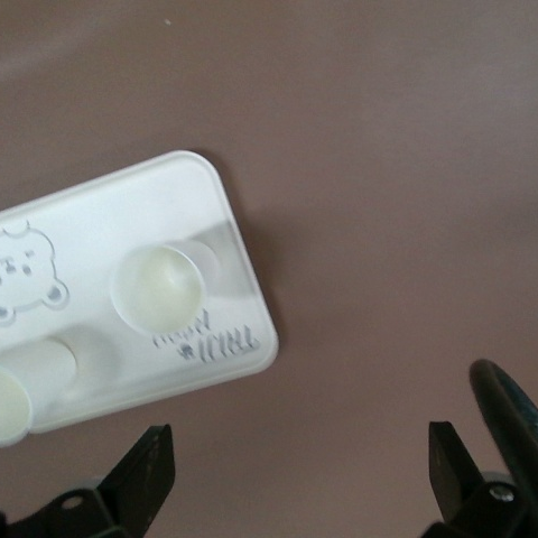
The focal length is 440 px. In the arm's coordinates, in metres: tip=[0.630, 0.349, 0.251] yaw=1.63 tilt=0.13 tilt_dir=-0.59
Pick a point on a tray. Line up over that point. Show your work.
Tray: at (102, 220)
Going straight down, the gripper lands at: (335, 275)
Offset right in the picture ≈ -0.222 m
Offset up in the picture ≈ 0.053 m
Picture right, in the arm's axes = (cos(yaw), sin(yaw)) = (cos(1.63), sin(1.63)) = (-0.059, 0.998)
Picture up, in the arm's axes = (-sin(yaw), cos(yaw)) = (-0.998, -0.059)
Move = offset right × picture right + offset up × picture up = -0.222 × (-0.059, 0.998) + 0.053 × (-0.998, -0.059) = (-0.040, -0.225) m
Target = tip + move = (0.630, 0.349) + (-0.040, -0.225) = (0.590, 0.124) m
Distance to move = √((-0.040)² + (-0.225)²) = 0.229 m
Lined up already (within 0.02 m)? 0.229 ≥ 0.02, so no
